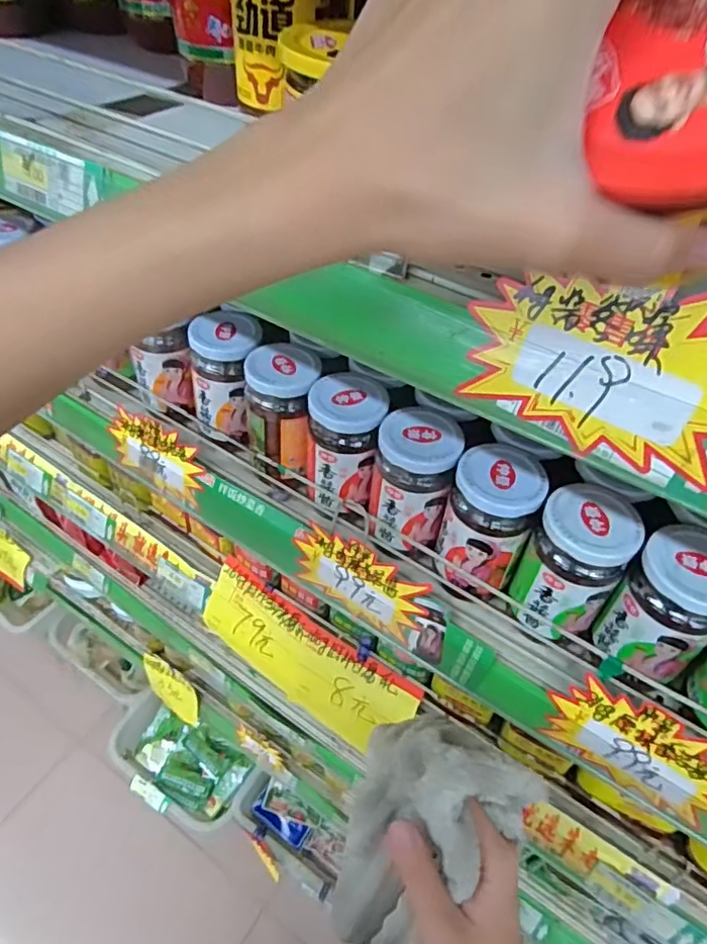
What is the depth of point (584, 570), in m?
0.38
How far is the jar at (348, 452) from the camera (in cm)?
47.0
